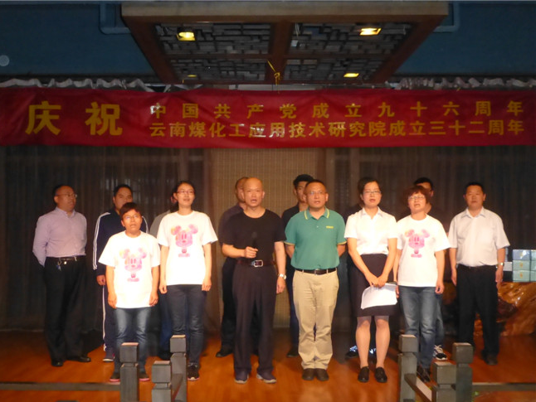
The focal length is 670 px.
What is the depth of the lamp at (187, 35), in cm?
580.0
